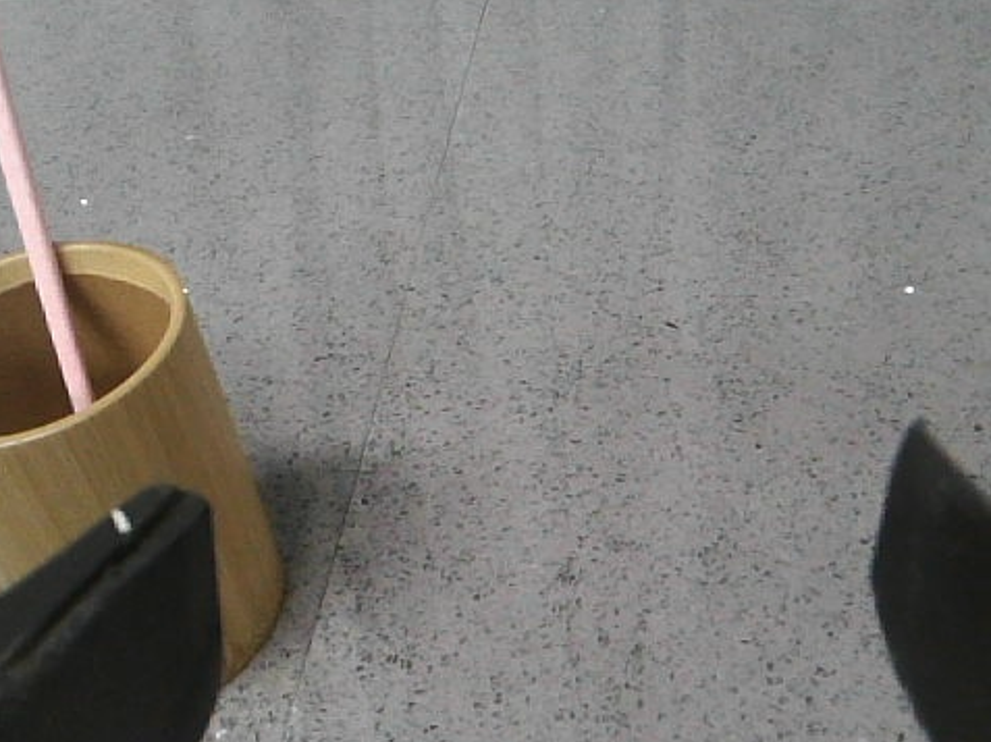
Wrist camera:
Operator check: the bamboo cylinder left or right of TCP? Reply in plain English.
That's left.

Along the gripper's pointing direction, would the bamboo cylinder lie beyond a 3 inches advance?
Yes

